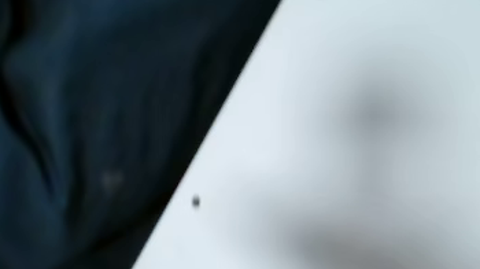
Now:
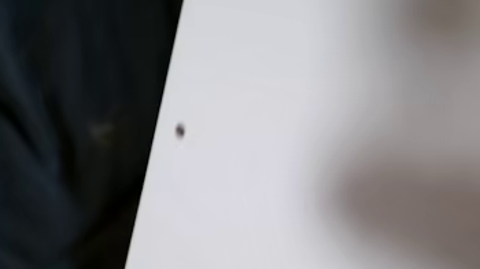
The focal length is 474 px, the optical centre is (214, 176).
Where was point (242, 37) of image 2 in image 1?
[266, 147]
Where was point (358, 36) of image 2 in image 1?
[355, 171]
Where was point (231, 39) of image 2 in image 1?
[257, 145]
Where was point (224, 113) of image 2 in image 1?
[238, 198]
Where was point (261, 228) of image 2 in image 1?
out of view
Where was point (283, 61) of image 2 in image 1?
[295, 172]
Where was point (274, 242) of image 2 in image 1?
out of view
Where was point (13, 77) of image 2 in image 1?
[50, 121]
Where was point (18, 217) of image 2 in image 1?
[9, 239]
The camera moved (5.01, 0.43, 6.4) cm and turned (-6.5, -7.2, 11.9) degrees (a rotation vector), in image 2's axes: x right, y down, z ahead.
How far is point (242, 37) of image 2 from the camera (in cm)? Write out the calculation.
Same point in image 1: (266, 147)
Lens distortion: small
Corrected for the turn = (266, 147) rotated by (6.5, 7.2, -11.9) degrees = (315, 75)
Shift in x = 315 - 242 = 73 px
Pixels from centre = 315 - 214 = 101 px
Depth = (focal length × move right - pixels from centre × move ahead) / shift = (474 × 5.01 - 101 × 6.4) / 73 = (2374.74 - 646.4) / 73 = 1728.34 / 73 = 23.7 cm
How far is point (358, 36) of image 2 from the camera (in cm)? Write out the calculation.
Same point in image 1: (355, 171)
Lens distortion: small
Corrected for the turn = (355, 171) rotated by (6.5, 7.2, -11.9) degrees = (414, 78)
Shift in x = 414 - 358 = 56 px
Pixels from centre = 414 - 214 = 200 px
Depth = (focal length × move right - pixels from centre × move ahead) / shift = (474 × 5.01 - 200 × 6.4) / 56 = (2374.74 - 1280) / 56 = 1094.74 / 56 = 19.5 cm
